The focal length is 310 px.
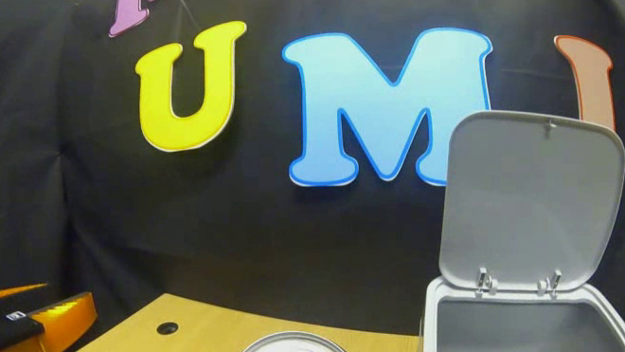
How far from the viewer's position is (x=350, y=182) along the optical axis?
49.9cm

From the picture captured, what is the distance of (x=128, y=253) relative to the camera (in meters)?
0.693

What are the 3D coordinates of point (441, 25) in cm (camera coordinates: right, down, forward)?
(22.0, -30.5, 42.5)

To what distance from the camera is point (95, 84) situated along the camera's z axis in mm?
596

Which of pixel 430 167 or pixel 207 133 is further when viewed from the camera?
pixel 207 133

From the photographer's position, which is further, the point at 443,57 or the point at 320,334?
the point at 320,334

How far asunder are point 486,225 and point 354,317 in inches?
16.15

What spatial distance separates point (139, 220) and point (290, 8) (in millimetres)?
641

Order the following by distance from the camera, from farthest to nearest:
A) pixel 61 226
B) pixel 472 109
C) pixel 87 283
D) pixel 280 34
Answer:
1. pixel 87 283
2. pixel 61 226
3. pixel 280 34
4. pixel 472 109

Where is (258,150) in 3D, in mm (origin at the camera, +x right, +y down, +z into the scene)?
(-98, -55, 546)

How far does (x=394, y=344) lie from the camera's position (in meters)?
0.499

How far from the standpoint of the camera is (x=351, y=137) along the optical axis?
0.489 meters

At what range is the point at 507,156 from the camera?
23.0cm

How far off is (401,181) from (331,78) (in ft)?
0.728

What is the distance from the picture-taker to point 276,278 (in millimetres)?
585

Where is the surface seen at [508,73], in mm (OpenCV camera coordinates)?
(321, -212, 400)

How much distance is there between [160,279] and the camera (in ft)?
2.242

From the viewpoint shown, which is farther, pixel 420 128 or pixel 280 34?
pixel 280 34

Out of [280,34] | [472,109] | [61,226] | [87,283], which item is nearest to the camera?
[472,109]

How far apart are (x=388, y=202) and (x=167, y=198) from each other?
465 millimetres

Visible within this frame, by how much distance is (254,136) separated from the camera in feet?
1.788

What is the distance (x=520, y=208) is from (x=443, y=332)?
0.181 metres

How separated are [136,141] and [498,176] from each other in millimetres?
679
